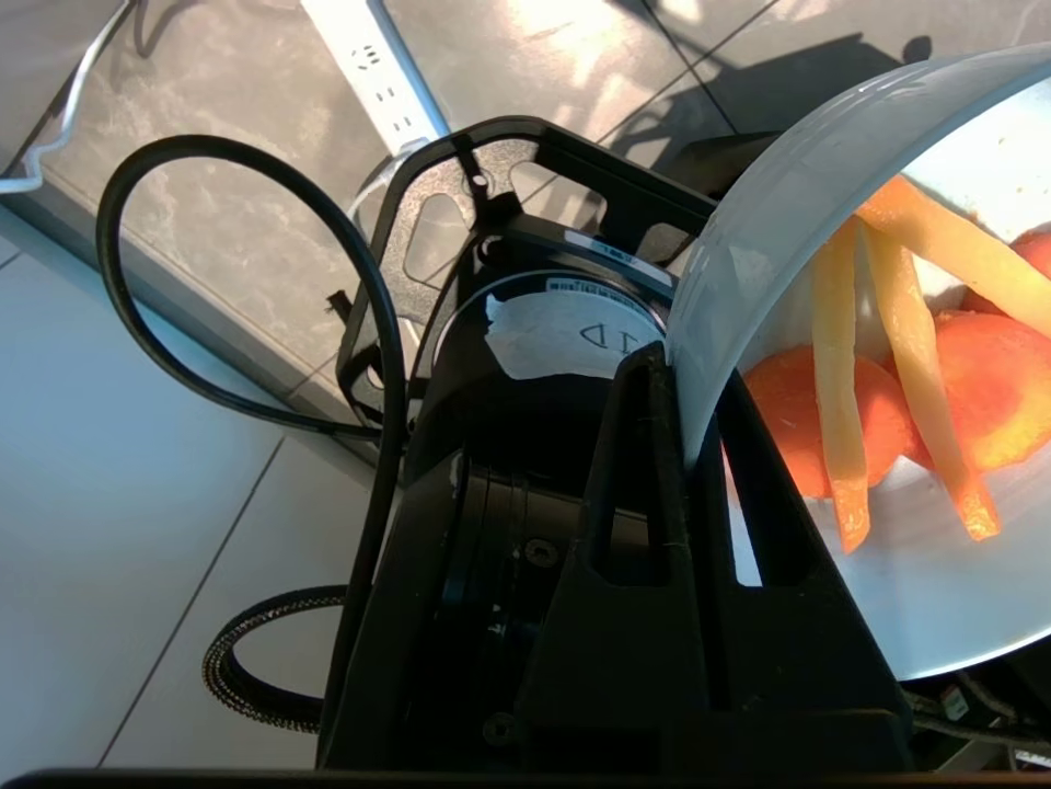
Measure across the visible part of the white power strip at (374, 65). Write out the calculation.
Real size ≈ 6.3 cm
Endpoints: (348, 82), (405, 48)
Size in the image = √((405 - 348)² + (82 - 48)²) = 66 px
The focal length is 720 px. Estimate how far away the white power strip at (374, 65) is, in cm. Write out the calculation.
Depth = focal length · real size / size in the image = 720 · 6.3 / 66 = 68.7 cm
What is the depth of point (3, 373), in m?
0.665
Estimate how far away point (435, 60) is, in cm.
69.0
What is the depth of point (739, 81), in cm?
68.6
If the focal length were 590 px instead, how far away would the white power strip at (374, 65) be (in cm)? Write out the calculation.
Depth = focal length · real size / size in the image = 590 · 6.3 / 66 = 56.3 cm
